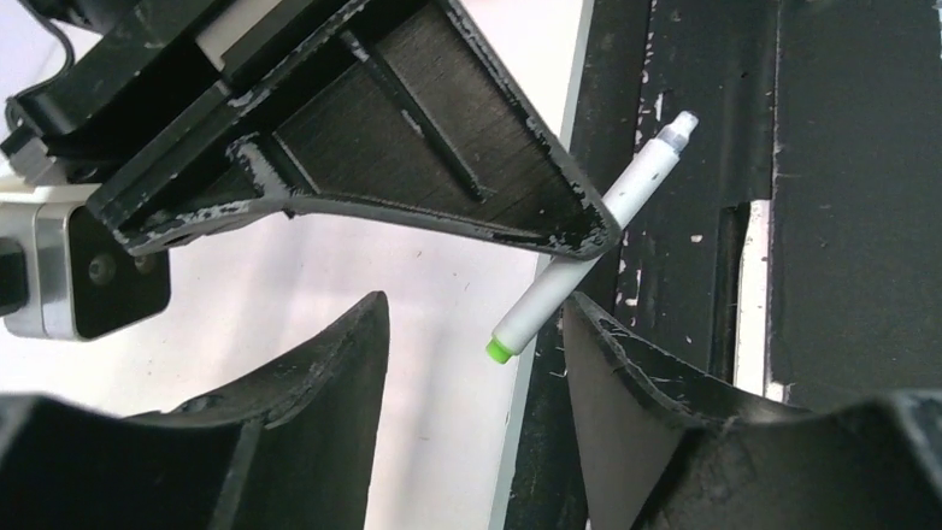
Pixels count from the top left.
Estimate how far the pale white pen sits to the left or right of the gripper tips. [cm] 4.6 to the right
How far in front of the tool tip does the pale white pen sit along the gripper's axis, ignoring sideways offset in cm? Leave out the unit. 1.9
